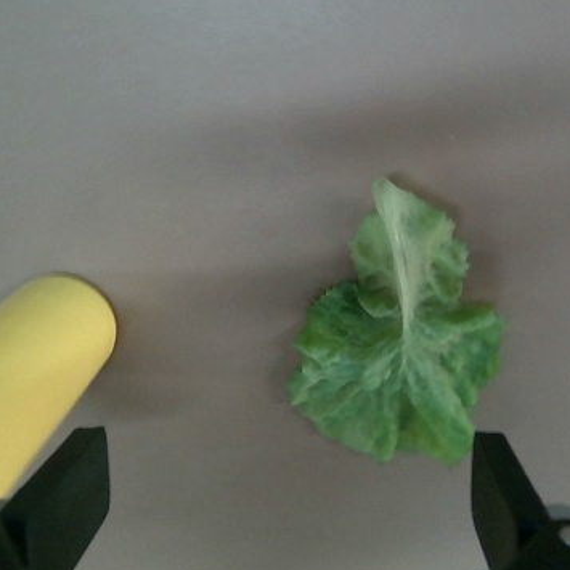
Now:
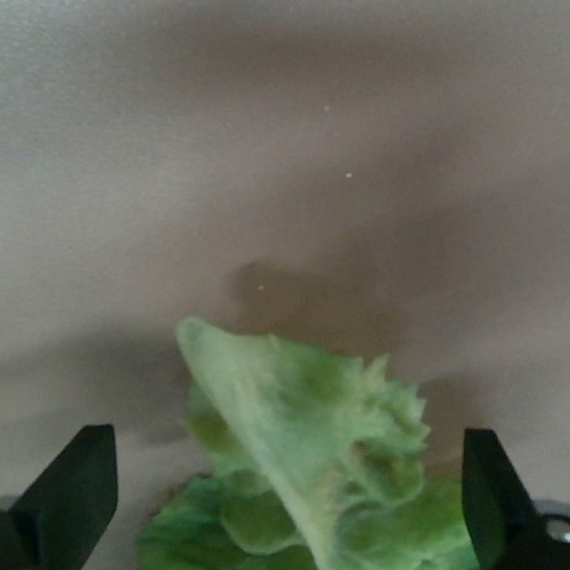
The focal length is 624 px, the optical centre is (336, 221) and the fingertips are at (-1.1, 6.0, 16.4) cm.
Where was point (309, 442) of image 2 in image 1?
[415, 248]
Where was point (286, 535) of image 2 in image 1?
[390, 308]
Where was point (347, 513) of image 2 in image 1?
[421, 304]
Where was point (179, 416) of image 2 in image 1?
[345, 243]
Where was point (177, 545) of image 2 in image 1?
[327, 316]
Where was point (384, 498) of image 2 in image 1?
[441, 295]
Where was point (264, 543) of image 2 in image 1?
[378, 311]
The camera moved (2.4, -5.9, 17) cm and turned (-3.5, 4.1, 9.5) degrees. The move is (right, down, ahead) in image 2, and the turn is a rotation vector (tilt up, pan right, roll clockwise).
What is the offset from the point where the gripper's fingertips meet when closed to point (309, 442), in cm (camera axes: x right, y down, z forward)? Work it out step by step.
Match in image 1: (415, 248)
Lens distortion: small
With the camera's turn undone = (415, 248) rotated by (3.5, -4.1, -9.5) degrees = (370, 200)
Parallax in y = 200 - 442 = -242 px
Pixels from centre = 200 - 221 = -21 px
Depth = (focal length * move down - pixels from centre * move ahead) / parallax = (624 * (-5.9) - (-21) * 17) / (-242) = (-3681.6 - (-357)) / (-242) = -3324.6 / (-242) = 13.7 cm
Right of the camera = (x - centre x) * depth / focal length = (309 - 336) * 13.7 / 624 = -0.6 cm
Down from the camera = (y - centre y) * depth / focal length = (442 - 221) * 13.7 / 624 = 4.9 cm
Offset = (right, down, depth) - fingertips = (-0.6, 4.9, 13.7) - (-1.1, 6.0, 16.4) = (0.5, -1.1, -2.7) cm
Is that point where the fingertips would close? maybe
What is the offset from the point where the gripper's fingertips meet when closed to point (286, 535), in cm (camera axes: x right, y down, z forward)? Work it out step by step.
Match in image 1: (390, 308)
Lens distortion: small
With the camera's turn undone = (390, 308) rotated by (3.5, -4.1, -9.5) degrees = (356, 263)
Parallax in y = 263 - 535 = -272 px
Pixels from centre = 263 - 221 = 42 px
Depth = (focal length * move down - pixels from centre * move ahead) / parallax = (624 * (-5.9) - 42 * 17) / (-272) = (-3681.6 - 714) / (-272) = -4395.6 / (-272) = 16.2 cm
Right of the camera = (x - centre x) * depth / focal length = (286 - 336) * 16.2 / 624 = -1.3 cm
Down from the camera = (y - centre y) * depth / focal length = (535 - 221) * 16.2 / 624 = 8.2 cm
Offset = (right, down, depth) - fingertips = (-1.3, 8.2, 16.2) - (-1.1, 6.0, 16.4) = (-0.2, 2.2, -0.2) cm
Is that point where the fingertips would close? no
